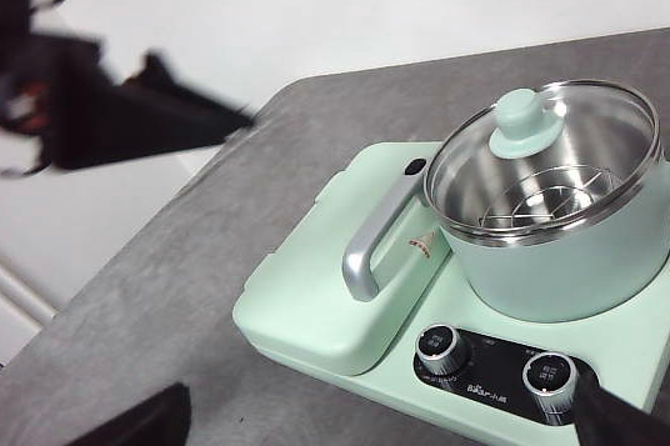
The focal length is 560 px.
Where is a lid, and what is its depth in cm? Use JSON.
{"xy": [514, 185], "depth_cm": 41.9}
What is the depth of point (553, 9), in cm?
74.5
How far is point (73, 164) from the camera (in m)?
0.324
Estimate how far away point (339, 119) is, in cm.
90.9
